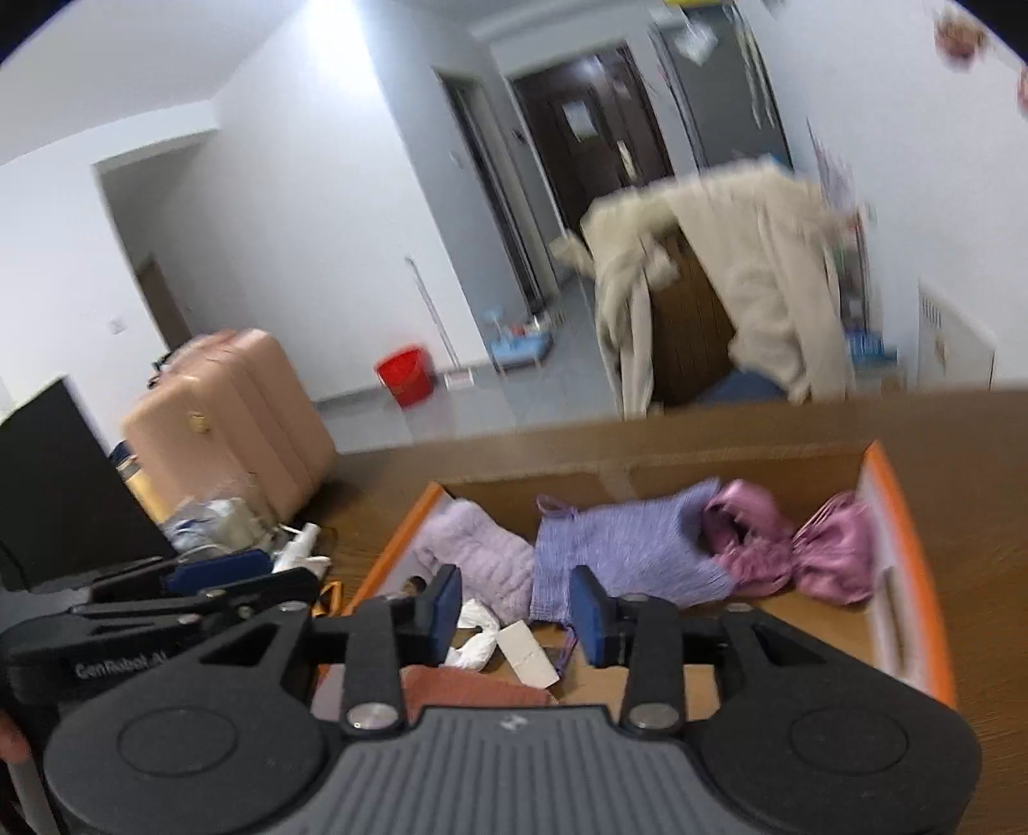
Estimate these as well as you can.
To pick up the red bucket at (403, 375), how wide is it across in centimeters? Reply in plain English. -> About 33.4 centimetres across.
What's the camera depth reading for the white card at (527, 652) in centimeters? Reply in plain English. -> About 26.5 centimetres from the camera.
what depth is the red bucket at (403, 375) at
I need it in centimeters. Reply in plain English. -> Somewhere near 289.8 centimetres.
